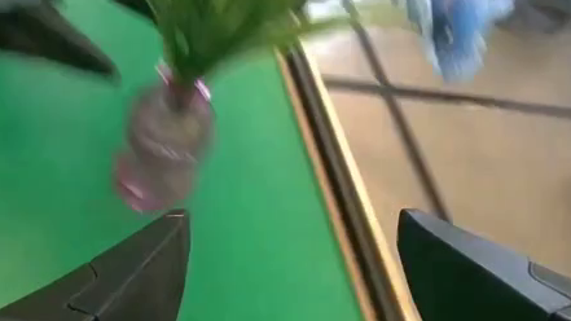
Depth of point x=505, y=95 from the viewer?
Approx. 239 centimetres.

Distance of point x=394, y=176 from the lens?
Approx. 170 centimetres.

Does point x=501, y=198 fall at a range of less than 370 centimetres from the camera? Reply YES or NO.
YES.

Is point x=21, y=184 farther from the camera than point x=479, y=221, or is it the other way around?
Point x=479, y=221.

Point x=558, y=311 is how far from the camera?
Approx. 6 centimetres.

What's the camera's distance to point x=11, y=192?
Approx. 30 centimetres.

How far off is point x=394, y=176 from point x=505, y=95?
Approx. 114 centimetres.

